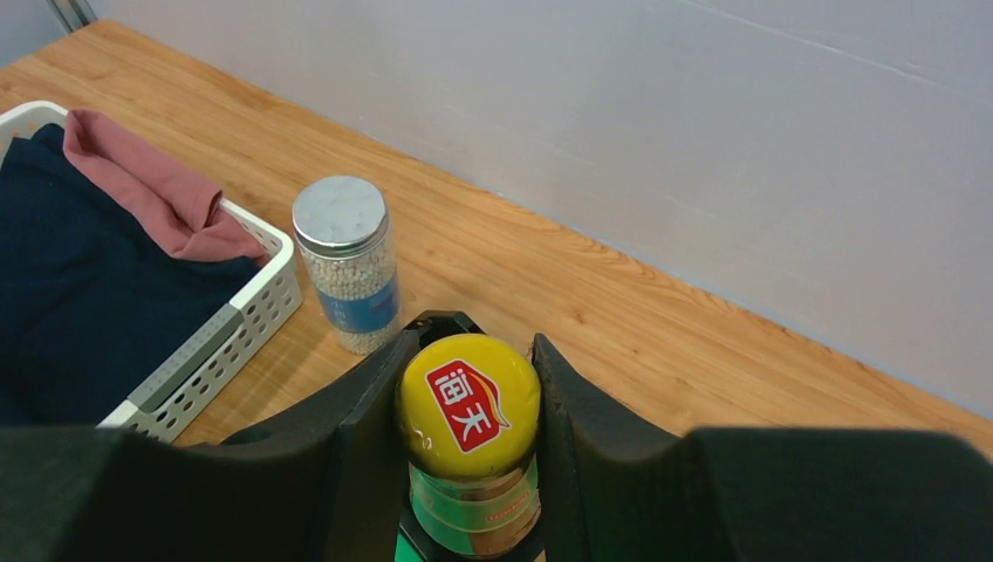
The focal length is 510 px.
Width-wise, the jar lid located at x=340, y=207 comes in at 5.5 cm.
